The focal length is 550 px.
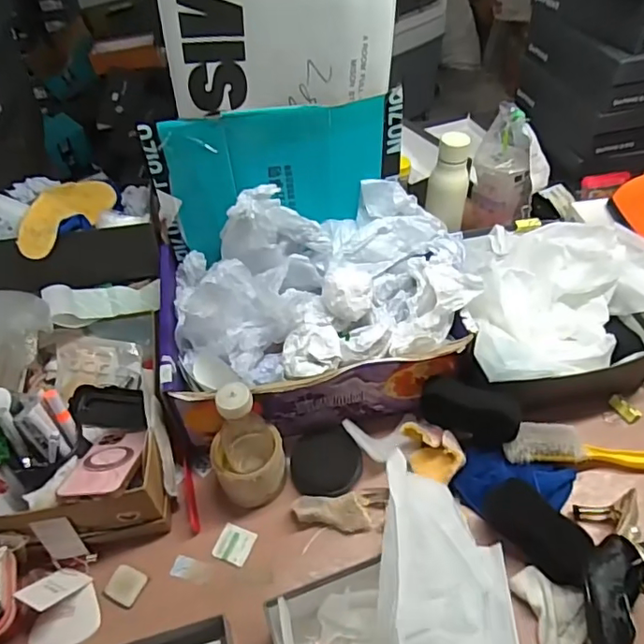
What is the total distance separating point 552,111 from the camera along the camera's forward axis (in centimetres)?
112.8

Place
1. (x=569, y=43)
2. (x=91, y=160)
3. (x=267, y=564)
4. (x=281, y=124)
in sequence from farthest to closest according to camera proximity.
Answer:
(x=91, y=160)
(x=569, y=43)
(x=281, y=124)
(x=267, y=564)

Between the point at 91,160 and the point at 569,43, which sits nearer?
the point at 569,43

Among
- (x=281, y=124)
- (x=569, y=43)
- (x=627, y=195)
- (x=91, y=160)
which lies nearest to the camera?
(x=281, y=124)

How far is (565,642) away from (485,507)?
0.159m

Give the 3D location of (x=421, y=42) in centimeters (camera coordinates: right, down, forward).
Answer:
(43.4, -121.6, 239.7)

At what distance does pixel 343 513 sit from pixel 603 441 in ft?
1.290

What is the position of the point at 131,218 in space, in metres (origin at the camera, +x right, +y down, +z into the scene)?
(-0.292, -0.159, 0.846)

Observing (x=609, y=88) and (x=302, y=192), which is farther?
(x=609, y=88)

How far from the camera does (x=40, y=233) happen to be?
77.6 cm

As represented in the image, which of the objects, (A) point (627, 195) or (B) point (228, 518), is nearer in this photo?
(B) point (228, 518)

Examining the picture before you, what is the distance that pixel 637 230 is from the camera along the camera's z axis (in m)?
0.853

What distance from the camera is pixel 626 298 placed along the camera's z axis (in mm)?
776

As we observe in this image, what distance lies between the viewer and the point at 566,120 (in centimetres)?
108.6

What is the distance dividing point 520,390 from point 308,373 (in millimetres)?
328

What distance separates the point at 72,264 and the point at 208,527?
0.425m

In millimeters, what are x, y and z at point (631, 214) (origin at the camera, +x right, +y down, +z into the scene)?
(485, -168, 863)

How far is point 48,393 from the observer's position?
673 millimetres

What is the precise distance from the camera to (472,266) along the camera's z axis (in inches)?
31.10

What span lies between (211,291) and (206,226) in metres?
0.179

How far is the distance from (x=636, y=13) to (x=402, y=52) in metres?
1.666

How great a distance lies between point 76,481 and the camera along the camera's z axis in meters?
0.629

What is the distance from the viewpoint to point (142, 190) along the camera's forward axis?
0.875 meters
